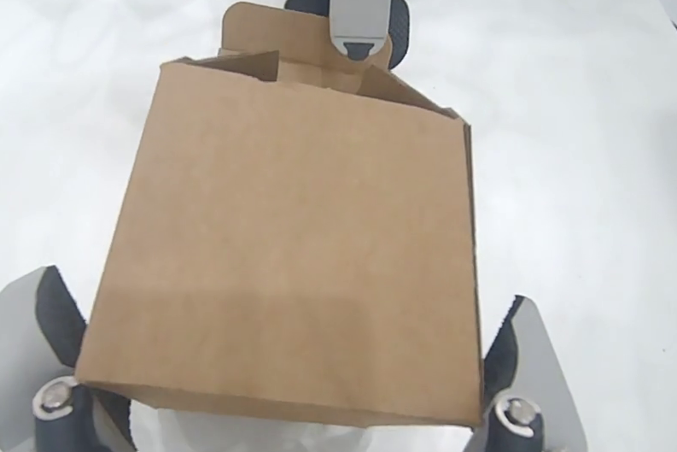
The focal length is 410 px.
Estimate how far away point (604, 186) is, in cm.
21.4
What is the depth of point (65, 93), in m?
0.19
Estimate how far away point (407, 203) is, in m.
0.10
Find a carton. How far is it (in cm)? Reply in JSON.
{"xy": [295, 249], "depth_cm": 9.0}
